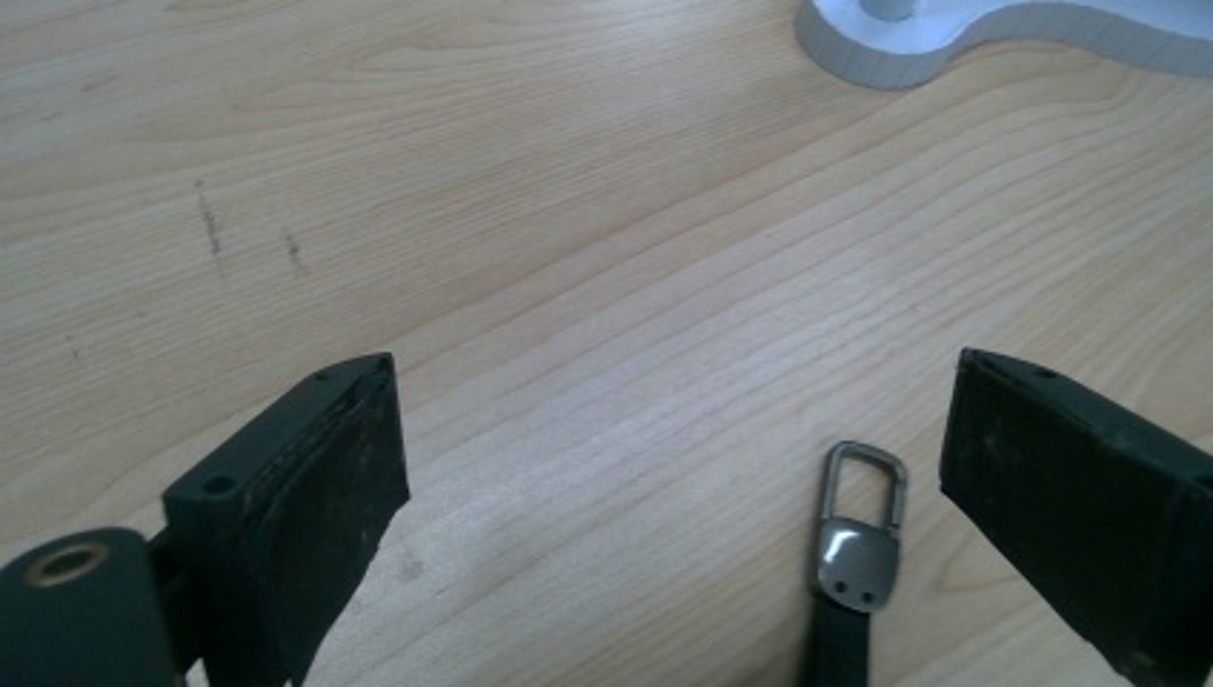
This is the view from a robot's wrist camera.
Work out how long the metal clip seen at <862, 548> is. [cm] 4.2
